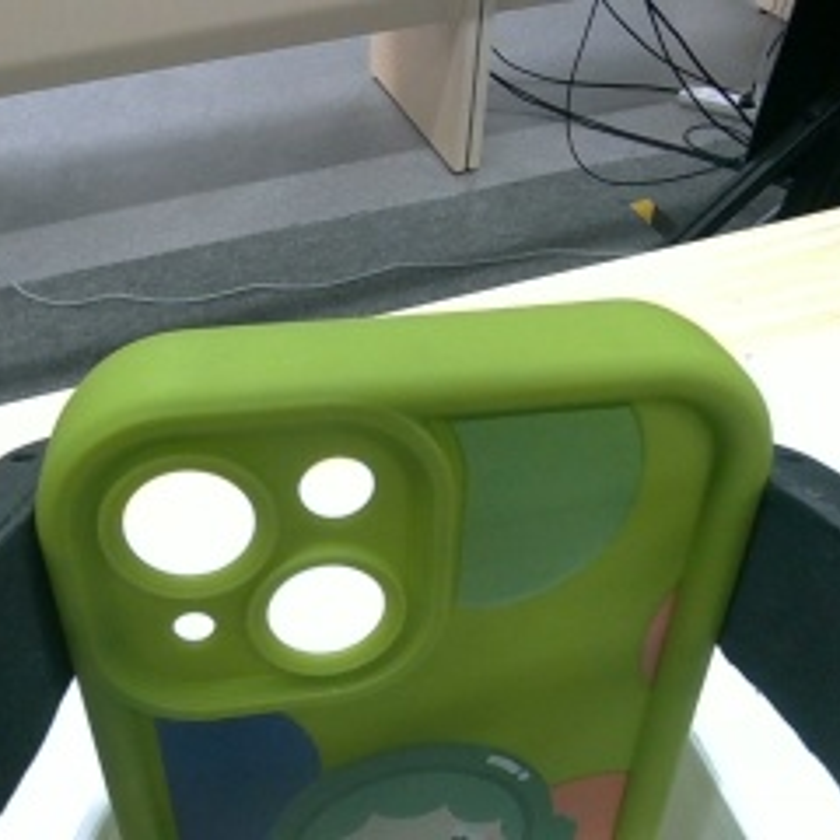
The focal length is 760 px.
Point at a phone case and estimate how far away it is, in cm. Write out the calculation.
Location: (393, 519)
Edges: (50, 570), (733, 570)
Apparent size = 733 - 50 = 683 px
True size ≈ 6.6 cm
Distance from the camera = focal length · true size / apparent size = 760 · 6.6 / 683 = 7.3 cm
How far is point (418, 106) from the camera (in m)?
1.765
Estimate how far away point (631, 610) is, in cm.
7.7
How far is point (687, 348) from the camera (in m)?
0.065
